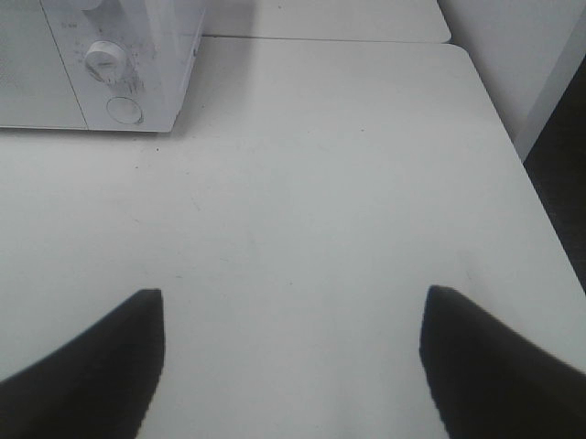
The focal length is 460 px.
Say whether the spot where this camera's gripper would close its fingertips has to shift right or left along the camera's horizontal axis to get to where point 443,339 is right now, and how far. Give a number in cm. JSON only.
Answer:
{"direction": "right", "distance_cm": 3.5}

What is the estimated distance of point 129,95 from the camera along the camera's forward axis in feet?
1.57

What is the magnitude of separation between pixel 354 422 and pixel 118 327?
0.915 ft

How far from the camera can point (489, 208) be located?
1.551 feet

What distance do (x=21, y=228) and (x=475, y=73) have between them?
1.936 feet

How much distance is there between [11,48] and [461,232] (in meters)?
0.47

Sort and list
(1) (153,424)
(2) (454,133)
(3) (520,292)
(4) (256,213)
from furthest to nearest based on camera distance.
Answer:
1. (2) (454,133)
2. (4) (256,213)
3. (3) (520,292)
4. (1) (153,424)

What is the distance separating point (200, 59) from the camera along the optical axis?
64.6cm

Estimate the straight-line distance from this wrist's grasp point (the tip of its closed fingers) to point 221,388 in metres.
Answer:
0.25

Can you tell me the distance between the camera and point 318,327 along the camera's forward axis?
14.75 inches

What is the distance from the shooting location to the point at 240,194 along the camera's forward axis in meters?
0.47

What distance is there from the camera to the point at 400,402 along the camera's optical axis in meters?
0.34

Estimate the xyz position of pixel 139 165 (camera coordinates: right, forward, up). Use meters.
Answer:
(-0.167, 0.502, 0.039)

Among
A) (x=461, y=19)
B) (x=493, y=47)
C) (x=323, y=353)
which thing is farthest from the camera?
(x=461, y=19)

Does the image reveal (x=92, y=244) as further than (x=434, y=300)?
Yes

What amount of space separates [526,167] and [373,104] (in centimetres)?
22.8

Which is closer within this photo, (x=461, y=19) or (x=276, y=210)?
(x=276, y=210)

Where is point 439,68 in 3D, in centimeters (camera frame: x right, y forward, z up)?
(20.8, 65.0, 18.9)

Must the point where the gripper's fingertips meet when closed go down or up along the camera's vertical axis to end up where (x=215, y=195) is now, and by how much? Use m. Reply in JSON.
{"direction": "up", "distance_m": 0.038}

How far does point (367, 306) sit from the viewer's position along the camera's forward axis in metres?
0.39

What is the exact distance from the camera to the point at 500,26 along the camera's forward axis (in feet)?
2.03

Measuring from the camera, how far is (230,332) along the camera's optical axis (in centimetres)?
37.0

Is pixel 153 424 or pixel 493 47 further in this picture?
pixel 493 47

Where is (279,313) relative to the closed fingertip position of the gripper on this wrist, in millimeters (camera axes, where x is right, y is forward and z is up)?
(-11, 262, -62)

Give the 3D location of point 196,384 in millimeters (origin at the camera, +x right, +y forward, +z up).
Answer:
(-71, 342, -136)

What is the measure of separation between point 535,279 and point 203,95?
0.43 m

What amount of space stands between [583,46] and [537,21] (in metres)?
0.07
